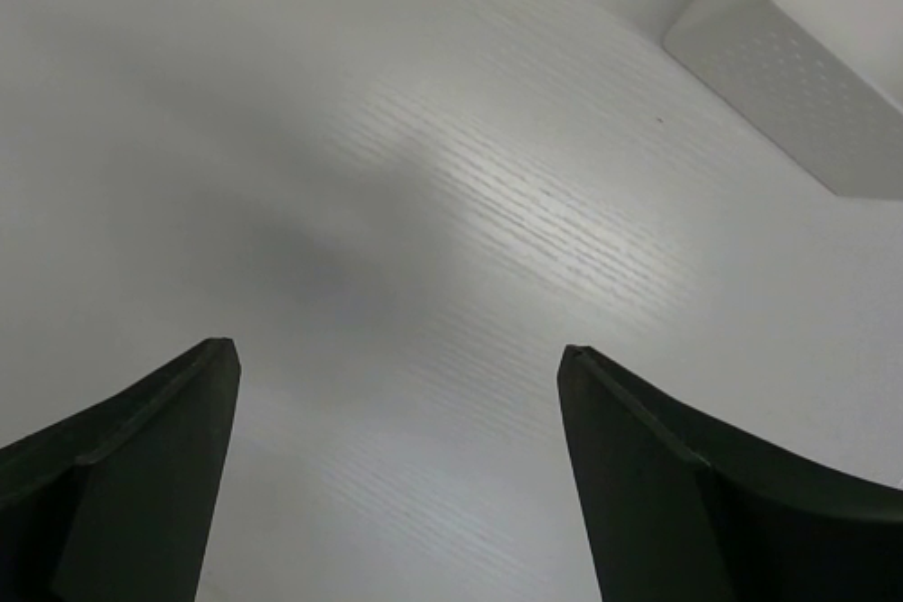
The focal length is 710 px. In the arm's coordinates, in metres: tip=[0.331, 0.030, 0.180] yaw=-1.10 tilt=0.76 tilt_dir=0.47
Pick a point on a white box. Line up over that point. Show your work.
White box: at (835, 20)
Spot straight below the gripper: (398, 266)
Offset right in the picture ≈ 0.206 m
Offset up in the picture ≈ 0.115 m
Picture right, in the arm's axes = (cos(yaw), sin(yaw)) = (cos(-1.10), sin(-1.10)) = (0.454, -0.891)
Picture up, in the arm's axes = (-sin(yaw), cos(yaw)) = (0.891, 0.454)
Move = offset right * picture right + offset up * picture up = 0.206 * (0.454, -0.891) + 0.115 * (0.891, 0.454) = (0.196, -0.131) m
New position = tip + move = (0.331, 0.030) + (0.196, -0.131) = (0.527, -0.101) m
Distance to move = sqrt(0.196^2 + (-0.131)^2) = 0.236 m
Lined up to begin with (within 0.02 m)? 0.236 >= 0.02, so no
